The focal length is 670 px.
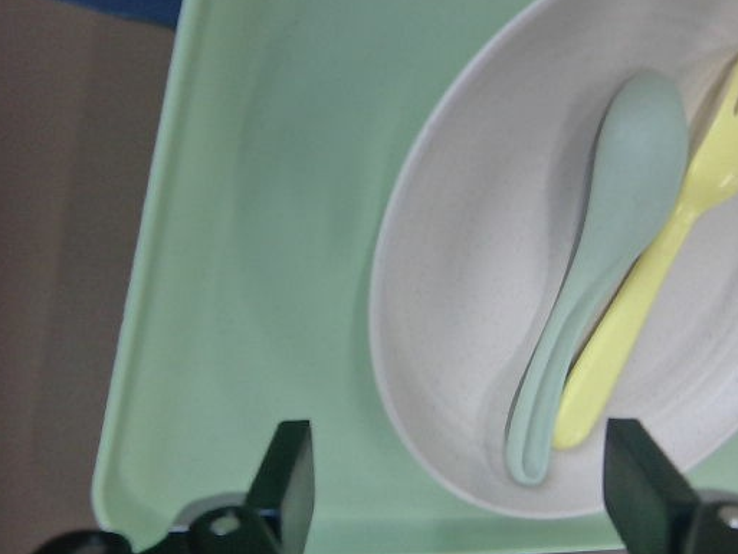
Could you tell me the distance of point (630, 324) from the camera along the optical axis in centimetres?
24.5

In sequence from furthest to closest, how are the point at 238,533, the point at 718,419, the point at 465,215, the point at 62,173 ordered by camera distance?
the point at 718,419 > the point at 465,215 > the point at 62,173 > the point at 238,533

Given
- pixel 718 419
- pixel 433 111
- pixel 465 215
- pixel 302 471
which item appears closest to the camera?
pixel 302 471

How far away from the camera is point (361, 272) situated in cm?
21.1

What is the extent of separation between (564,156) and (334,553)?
0.532ft

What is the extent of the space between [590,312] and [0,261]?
187 millimetres

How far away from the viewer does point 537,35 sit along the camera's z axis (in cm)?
18.9

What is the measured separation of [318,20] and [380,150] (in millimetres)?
39

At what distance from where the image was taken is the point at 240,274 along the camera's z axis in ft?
0.650

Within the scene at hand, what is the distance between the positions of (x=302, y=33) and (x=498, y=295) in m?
0.110

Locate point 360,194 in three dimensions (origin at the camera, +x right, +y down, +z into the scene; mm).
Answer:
(-2, -24, 200)

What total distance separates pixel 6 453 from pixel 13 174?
8.1 centimetres

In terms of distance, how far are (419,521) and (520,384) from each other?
0.222 ft

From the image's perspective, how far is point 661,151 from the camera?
21.9 cm

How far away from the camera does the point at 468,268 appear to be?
0.225 meters

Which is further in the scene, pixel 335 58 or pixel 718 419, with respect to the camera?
pixel 718 419

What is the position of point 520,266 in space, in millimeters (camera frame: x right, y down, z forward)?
(53, -4, 233)

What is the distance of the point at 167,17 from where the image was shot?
0.166 meters

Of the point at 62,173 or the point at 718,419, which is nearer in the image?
the point at 62,173

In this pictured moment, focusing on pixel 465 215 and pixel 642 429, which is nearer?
pixel 642 429

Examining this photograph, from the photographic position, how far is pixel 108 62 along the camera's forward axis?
0.165 meters

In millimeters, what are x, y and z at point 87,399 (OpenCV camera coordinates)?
(-80, 35, 196)

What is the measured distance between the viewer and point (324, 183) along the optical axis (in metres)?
0.195
